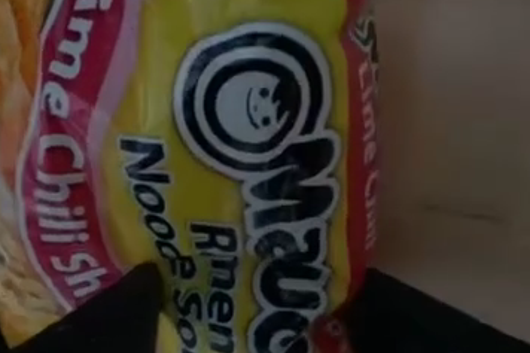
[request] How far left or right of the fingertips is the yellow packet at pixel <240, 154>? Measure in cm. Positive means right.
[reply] -0.6
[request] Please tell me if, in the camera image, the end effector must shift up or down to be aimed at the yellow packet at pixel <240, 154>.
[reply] up
